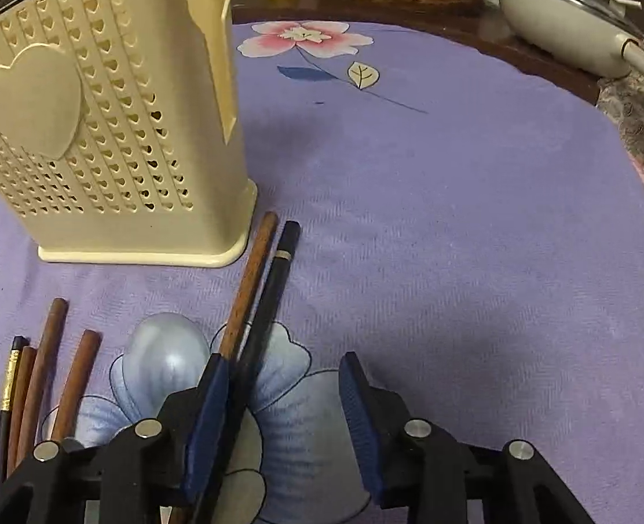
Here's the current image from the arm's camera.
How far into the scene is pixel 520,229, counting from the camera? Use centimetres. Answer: approx. 17.2 cm
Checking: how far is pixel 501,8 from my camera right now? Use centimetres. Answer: approx. 45.0 cm
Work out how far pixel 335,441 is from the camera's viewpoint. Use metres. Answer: approx. 0.115 m
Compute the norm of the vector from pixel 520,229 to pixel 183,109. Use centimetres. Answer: approx. 17.1 cm
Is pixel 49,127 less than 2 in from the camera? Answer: no
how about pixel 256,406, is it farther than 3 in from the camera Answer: yes
